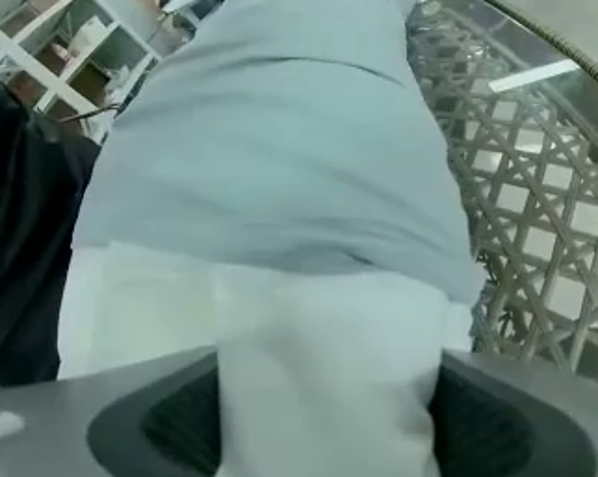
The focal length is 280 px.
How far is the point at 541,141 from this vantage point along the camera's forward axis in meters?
0.176

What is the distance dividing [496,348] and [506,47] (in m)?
0.316

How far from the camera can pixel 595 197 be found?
139mm

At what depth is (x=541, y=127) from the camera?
0.179 metres

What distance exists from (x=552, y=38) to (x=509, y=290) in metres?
0.280

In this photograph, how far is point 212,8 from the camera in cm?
162.2

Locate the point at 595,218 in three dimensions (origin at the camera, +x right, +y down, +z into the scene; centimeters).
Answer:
(21.1, -1.0, 13.6)

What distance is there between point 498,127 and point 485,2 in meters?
0.234

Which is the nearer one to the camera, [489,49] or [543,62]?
[543,62]

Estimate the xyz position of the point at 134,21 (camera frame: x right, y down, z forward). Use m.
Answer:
(-1.561, -1.915, 1.959)

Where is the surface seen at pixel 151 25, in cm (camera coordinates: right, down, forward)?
(-148.9, -200.4, 213.3)

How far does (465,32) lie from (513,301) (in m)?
0.331

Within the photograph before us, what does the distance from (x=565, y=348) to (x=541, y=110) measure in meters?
0.204

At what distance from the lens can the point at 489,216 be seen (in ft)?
0.613

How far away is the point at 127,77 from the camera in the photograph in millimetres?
1965

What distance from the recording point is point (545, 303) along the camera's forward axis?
0.143m

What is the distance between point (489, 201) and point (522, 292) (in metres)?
0.077

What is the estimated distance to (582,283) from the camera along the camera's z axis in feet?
0.433

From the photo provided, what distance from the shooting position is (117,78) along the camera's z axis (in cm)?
193.0
